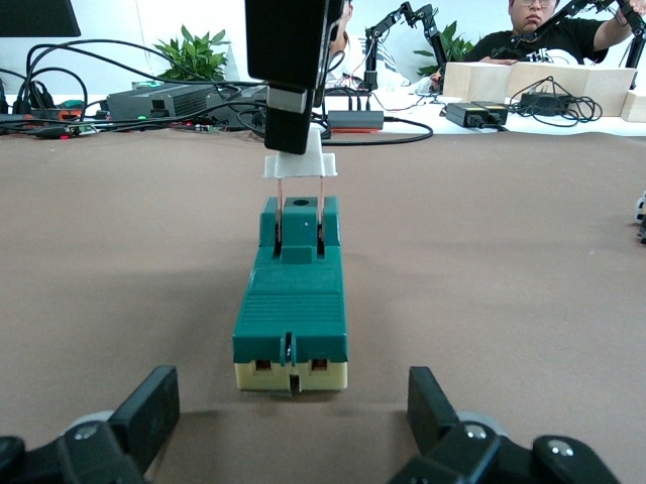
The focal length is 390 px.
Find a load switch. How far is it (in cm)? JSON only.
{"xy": [291, 313], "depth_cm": 15.5}
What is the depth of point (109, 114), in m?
0.76
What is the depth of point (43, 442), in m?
0.14
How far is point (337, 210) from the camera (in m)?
0.20
